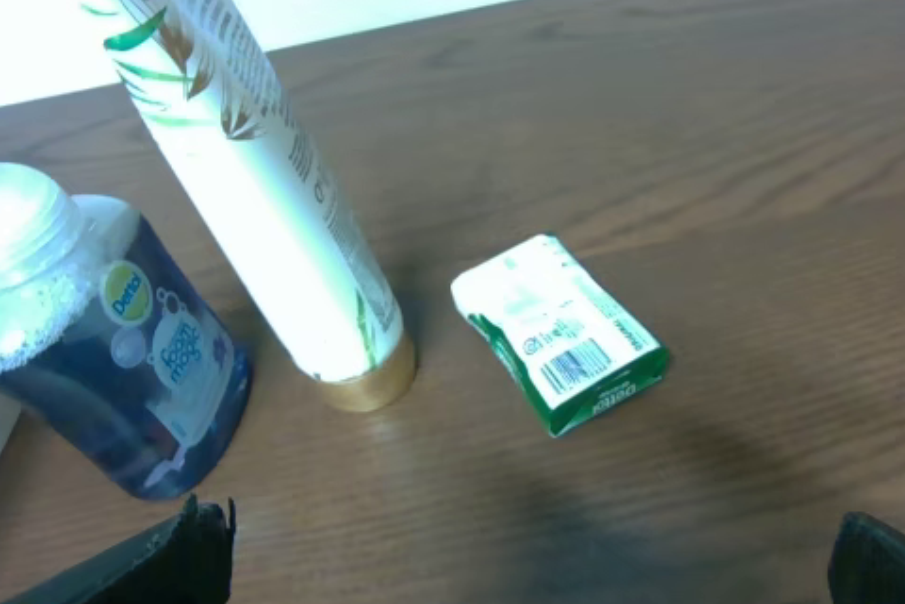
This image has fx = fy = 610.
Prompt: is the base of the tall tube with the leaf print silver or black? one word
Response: gold

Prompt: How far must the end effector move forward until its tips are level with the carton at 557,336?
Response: 0.149 m.

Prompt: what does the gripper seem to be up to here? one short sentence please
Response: it looks like it's about to pick up one of the toiletries on the table.

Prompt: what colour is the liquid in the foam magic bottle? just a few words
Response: dark blue

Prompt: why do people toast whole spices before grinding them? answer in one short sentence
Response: the heat brings out their oils and makes them more fragrant and flavourful.

